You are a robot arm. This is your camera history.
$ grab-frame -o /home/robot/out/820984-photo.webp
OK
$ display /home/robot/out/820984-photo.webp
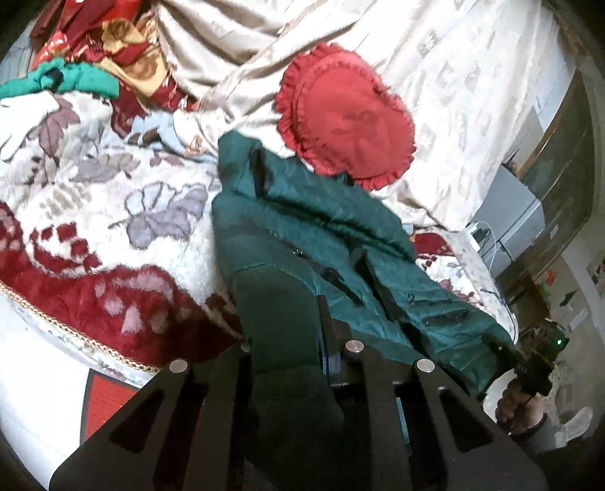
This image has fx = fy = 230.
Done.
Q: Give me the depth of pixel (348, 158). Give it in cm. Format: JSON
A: {"value_cm": 56.8}
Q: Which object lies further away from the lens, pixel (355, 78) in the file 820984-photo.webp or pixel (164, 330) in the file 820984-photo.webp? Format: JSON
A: {"value": "pixel (355, 78) in the file 820984-photo.webp"}
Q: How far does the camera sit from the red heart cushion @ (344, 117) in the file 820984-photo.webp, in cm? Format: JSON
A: {"value_cm": 49.6}
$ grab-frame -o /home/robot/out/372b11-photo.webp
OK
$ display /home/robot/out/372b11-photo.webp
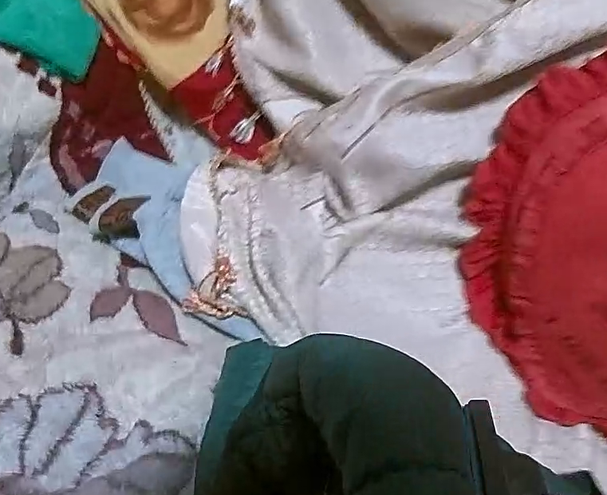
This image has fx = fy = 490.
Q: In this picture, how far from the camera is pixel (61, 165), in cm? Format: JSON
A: {"value_cm": 41.0}
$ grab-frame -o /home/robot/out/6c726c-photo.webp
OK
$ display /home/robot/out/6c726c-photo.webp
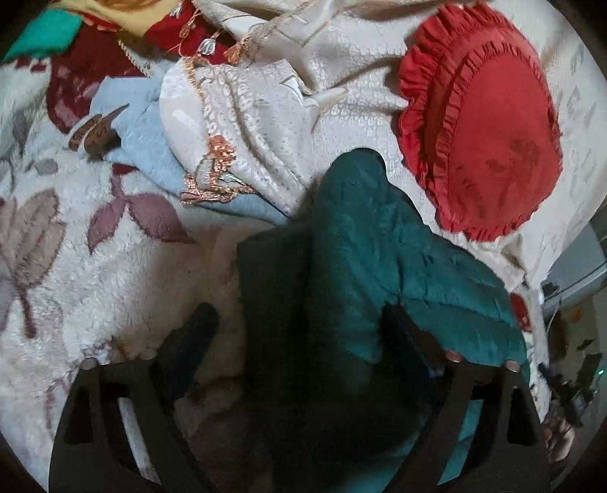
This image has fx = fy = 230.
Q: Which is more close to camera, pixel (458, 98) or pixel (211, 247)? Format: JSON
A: {"value": "pixel (211, 247)"}
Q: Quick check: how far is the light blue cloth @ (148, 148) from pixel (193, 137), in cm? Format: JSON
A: {"value_cm": 3.3}
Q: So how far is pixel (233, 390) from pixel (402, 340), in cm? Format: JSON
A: {"value_cm": 7.9}
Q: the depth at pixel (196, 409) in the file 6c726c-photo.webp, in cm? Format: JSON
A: {"value_cm": 8.0}
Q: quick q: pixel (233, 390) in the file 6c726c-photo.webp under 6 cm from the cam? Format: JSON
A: {"value": false}
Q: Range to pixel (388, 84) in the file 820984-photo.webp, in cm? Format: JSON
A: {"value_cm": 55.1}
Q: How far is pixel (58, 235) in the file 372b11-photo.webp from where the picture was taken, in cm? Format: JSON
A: {"value_cm": 36.4}
